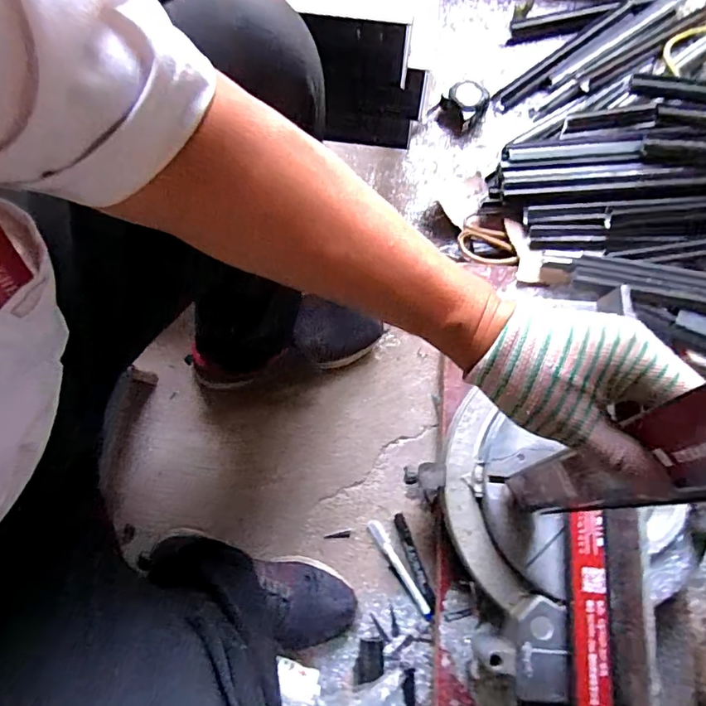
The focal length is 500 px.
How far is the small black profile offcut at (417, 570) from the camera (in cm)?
68.7
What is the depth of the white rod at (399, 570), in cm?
68.9
